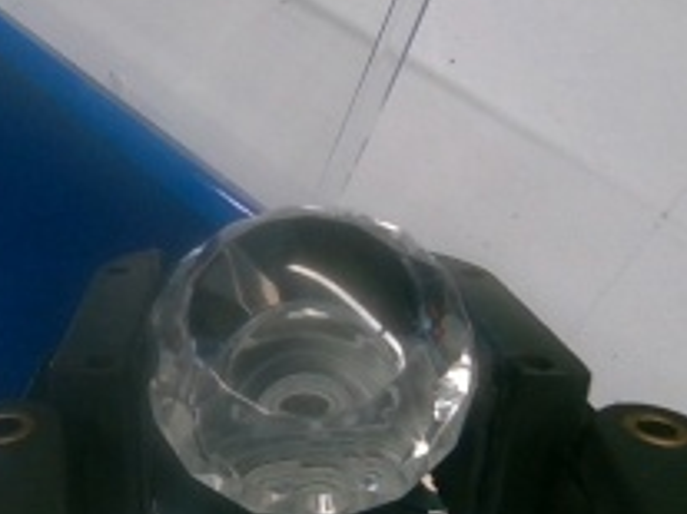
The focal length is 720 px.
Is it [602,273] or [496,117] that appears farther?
[496,117]

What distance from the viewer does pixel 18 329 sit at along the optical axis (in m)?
0.138

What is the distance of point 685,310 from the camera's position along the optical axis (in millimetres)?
173

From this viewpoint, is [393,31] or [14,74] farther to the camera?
[393,31]

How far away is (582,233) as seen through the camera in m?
0.182

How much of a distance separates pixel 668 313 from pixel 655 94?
2.68 inches

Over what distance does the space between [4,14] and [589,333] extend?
6.53 inches

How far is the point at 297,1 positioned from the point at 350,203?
0.077 m

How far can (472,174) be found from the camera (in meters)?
0.189

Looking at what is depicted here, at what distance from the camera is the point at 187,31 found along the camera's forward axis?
0.689ft

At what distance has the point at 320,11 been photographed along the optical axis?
0.219 m

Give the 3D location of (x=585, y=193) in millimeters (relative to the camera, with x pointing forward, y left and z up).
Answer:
(189, -58, 15)

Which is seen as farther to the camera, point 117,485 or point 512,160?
point 512,160

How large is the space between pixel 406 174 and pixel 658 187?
61mm

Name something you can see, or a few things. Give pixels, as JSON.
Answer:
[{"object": "clear faceted knob", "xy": [310, 359]}]

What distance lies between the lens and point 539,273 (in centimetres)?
17.5

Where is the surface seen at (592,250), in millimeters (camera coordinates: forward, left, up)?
(180, -57, 1)

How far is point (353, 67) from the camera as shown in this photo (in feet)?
0.678
